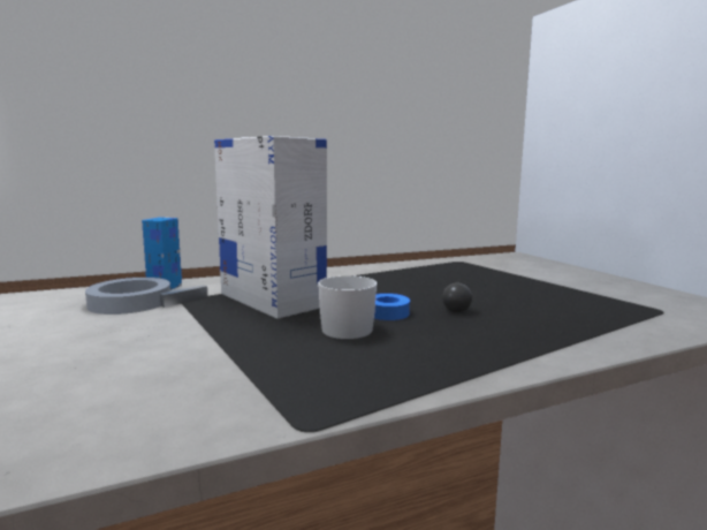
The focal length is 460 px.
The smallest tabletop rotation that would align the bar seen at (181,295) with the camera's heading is 42°.
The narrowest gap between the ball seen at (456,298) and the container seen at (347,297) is 11 cm.
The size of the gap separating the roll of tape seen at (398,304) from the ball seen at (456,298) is 5 cm.
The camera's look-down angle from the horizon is 12°.
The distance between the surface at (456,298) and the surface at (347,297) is 17 cm.
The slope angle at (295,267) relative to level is 90°.
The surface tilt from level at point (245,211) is 90°.
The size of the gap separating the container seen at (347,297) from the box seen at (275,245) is 5 cm.
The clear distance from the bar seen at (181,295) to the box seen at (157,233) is 7 cm.
